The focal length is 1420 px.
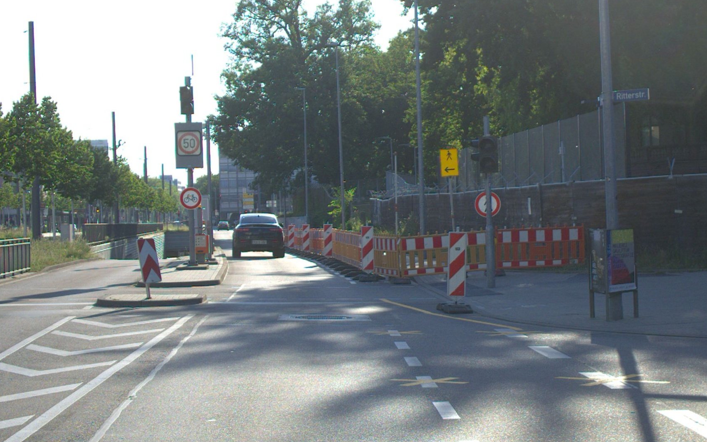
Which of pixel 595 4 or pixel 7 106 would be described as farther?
pixel 595 4

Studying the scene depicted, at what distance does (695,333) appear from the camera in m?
18.1

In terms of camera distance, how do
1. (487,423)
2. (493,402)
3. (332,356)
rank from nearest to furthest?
(487,423)
(493,402)
(332,356)

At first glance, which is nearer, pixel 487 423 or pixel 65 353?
pixel 487 423

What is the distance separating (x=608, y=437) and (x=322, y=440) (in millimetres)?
1929

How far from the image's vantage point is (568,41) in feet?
170

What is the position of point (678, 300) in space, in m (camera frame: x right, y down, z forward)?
(5.44, 1.32, 23.83)

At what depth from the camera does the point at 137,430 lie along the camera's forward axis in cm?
1029

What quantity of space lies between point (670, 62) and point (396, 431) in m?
43.1

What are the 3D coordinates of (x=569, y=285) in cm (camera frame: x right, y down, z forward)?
(437, 129, 2880)

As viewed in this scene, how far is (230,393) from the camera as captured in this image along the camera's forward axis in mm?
12288

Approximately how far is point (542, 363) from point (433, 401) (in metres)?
3.42

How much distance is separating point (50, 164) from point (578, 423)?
45402mm

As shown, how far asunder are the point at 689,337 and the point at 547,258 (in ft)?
55.7

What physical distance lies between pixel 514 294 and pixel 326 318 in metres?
6.22

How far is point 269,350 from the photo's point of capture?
1646 centimetres

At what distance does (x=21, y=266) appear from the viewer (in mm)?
36218

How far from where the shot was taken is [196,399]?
1197 centimetres

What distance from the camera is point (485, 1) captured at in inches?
2074

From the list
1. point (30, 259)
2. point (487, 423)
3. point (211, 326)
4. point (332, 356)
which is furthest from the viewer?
point (30, 259)

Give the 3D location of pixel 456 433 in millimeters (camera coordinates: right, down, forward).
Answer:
(706, 1450, 9814)

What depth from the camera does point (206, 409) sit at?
11.3 m

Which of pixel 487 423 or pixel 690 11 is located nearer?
pixel 487 423
